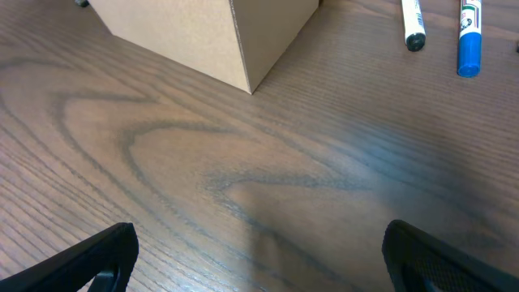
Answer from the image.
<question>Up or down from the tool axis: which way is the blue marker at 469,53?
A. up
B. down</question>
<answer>A</answer>
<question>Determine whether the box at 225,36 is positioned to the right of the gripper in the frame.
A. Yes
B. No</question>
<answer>B</answer>
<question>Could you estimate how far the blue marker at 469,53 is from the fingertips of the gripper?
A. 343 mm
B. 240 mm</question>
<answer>B</answer>
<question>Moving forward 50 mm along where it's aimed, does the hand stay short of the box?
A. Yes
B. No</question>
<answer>A</answer>
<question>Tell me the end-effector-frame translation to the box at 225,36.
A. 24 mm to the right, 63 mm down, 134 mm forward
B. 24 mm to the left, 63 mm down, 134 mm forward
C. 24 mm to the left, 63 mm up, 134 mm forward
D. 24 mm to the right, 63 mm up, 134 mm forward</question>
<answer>C</answer>
